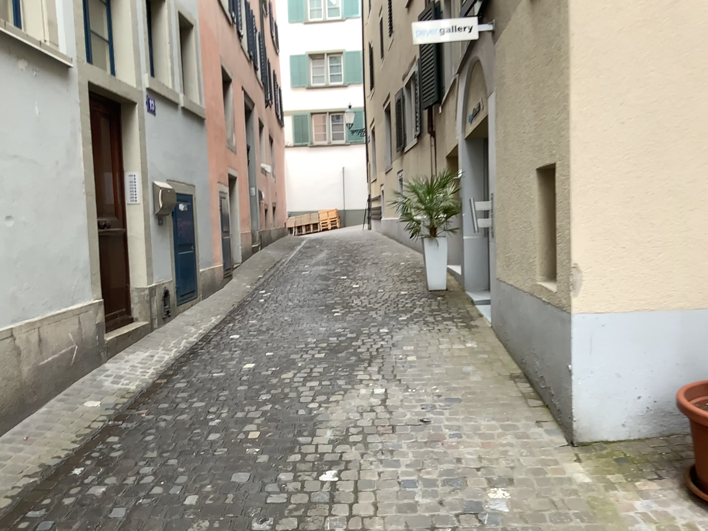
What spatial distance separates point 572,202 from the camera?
3.06 m

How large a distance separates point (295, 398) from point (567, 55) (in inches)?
107

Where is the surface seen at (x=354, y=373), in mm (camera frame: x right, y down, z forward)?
(46, 832, 4531)

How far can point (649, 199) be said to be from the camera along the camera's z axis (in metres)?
3.09

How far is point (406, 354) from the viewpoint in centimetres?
498

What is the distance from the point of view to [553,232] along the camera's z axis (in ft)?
11.2

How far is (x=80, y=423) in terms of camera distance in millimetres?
3754

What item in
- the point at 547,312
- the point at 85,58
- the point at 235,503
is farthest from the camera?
the point at 85,58

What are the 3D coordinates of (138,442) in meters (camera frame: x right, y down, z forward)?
(-1.24, 1.04, 3.46)

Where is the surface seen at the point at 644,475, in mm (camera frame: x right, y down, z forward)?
(1425, 1010, 2820)

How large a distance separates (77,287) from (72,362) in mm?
562

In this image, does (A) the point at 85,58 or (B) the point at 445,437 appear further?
(A) the point at 85,58

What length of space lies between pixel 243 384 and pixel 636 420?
2.67m

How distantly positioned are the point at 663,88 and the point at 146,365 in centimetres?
423

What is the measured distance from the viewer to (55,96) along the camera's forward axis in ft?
13.7

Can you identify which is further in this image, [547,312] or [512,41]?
[512,41]

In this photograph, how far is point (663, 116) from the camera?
306 cm

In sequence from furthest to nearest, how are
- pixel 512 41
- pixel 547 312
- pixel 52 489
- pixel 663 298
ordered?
pixel 512 41, pixel 547 312, pixel 663 298, pixel 52 489

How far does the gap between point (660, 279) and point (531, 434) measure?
1.11 m

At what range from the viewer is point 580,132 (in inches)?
119

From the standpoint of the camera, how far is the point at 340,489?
283 centimetres

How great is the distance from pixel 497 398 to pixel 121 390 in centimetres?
272
